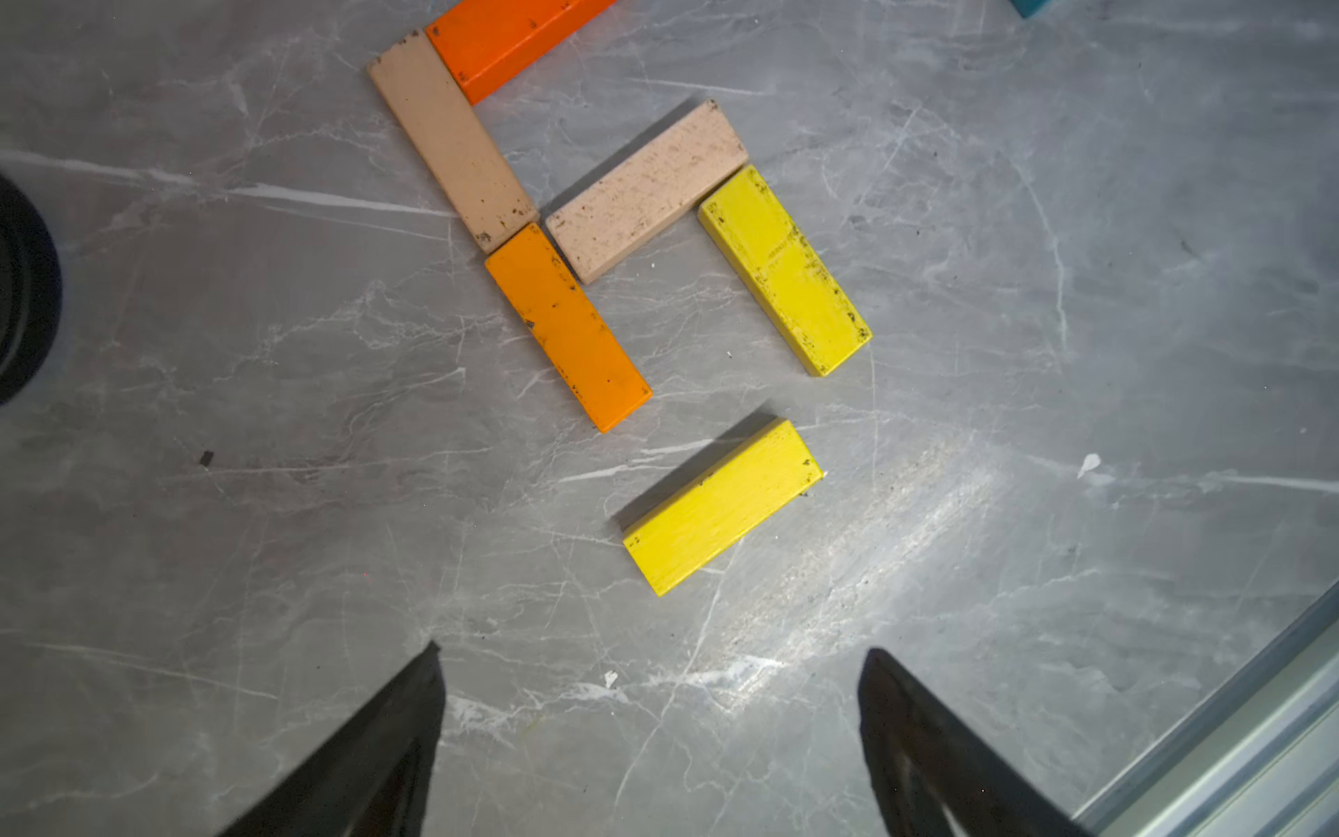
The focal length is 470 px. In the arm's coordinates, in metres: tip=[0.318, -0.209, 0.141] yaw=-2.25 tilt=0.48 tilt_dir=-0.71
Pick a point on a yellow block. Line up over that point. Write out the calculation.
Yellow block: pixel (760, 239)
Spot straight below the gripper: (652, 535)
Error right in the image ~ 0.048 m
Error up in the image ~ 0.121 m
Image right, in the arm's axes = (cos(yaw), sin(yaw)) = (cos(-2.25), sin(-2.25)) = (-0.628, -0.778)
Image up, in the arm's axes = (-sin(yaw), cos(yaw)) = (0.778, -0.628)
Move = error right * image right + error up * image up = 0.048 * (-0.628, -0.778) + 0.121 * (0.778, -0.628) = (0.064, -0.113) m
Goal = tip + move = (0.318, -0.209) + (0.064, -0.113) = (0.382, -0.322) m
Length of the move = sqrt(0.064**2 + (-0.113)**2) = 0.130 m
Lined up already (within 0.02 m)? 0.130 >= 0.02, so no
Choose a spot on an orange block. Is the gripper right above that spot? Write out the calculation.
Orange block: pixel (541, 289)
Spot straight below the gripper: (652, 535)
Error right in the image ~ -0.047 m
Error up in the image ~ 0.102 m
Image right, in the arm's axes = (cos(yaw), sin(yaw)) = (cos(-2.25), sin(-2.25)) = (-0.628, -0.778)
Image up, in the arm's axes = (-sin(yaw), cos(yaw)) = (0.778, -0.628)
Move = error right * image right + error up * image up = -0.047 * (-0.628, -0.778) + 0.102 * (0.778, -0.628) = (0.109, -0.027) m
Goal = tip + move = (0.318, -0.209) + (0.109, -0.027) = (0.427, -0.236) m
Length of the move = sqrt(0.109**2 + (-0.027)**2) = 0.112 m
Lined up (within 0.02 m)? 0.112 >= 0.02, so no
